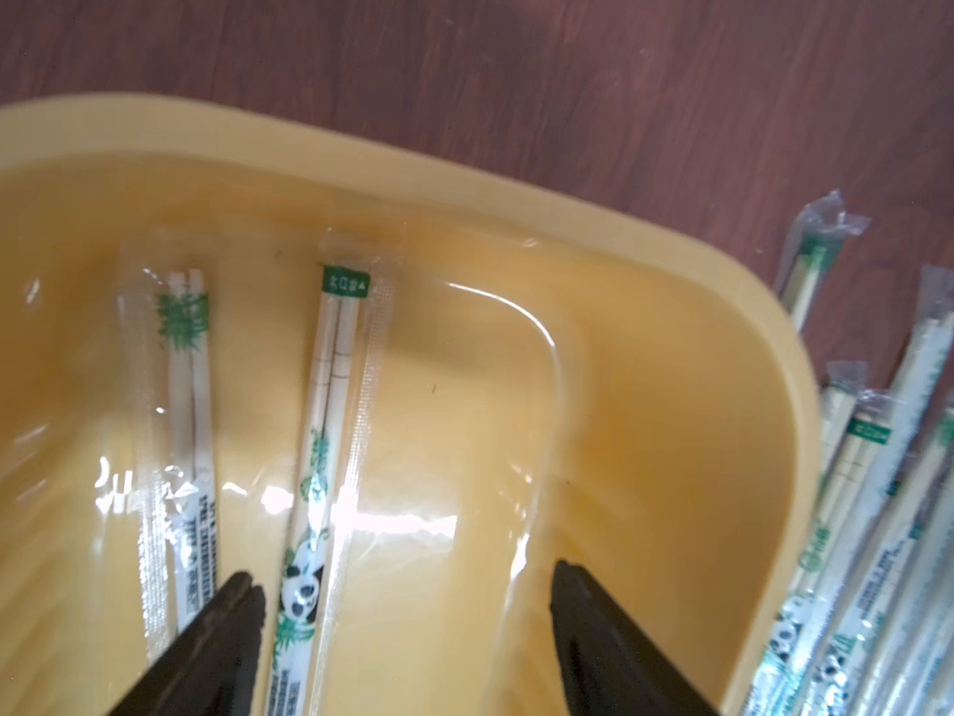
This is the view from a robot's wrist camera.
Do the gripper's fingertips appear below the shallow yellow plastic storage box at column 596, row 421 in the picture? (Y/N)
Y
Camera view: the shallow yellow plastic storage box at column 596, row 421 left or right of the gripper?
Right
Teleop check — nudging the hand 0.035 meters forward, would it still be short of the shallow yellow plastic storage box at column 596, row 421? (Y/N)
Y
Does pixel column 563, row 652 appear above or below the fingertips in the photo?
Below
